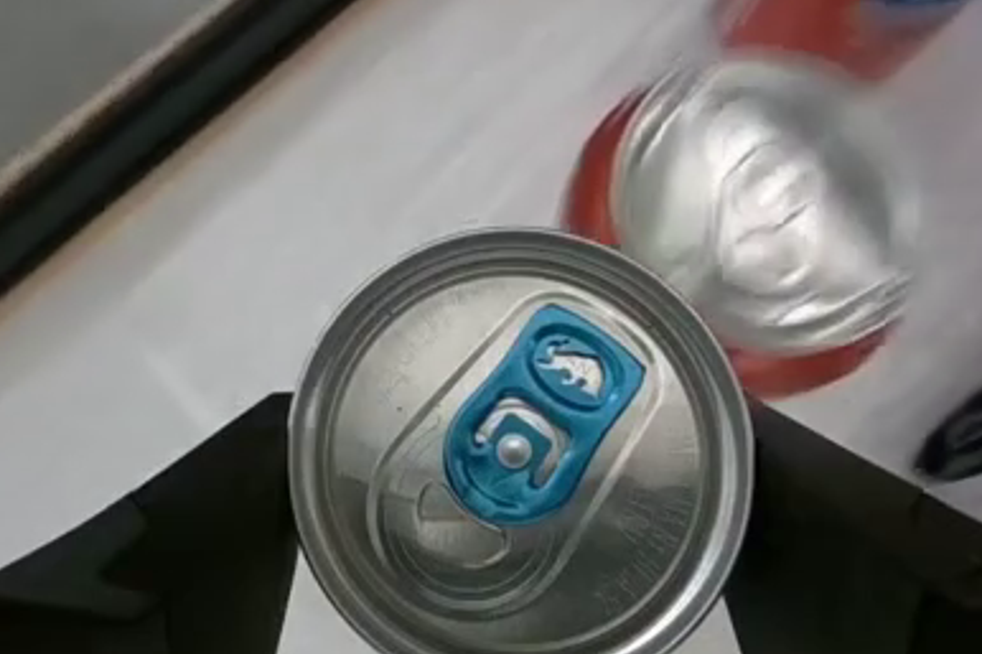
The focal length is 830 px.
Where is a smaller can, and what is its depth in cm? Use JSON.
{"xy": [739, 176], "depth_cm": 14.4}
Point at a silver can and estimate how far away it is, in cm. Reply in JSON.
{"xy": [525, 431], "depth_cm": 9.2}
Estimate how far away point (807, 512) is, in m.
0.073
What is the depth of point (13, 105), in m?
1.204
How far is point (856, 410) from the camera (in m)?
0.253
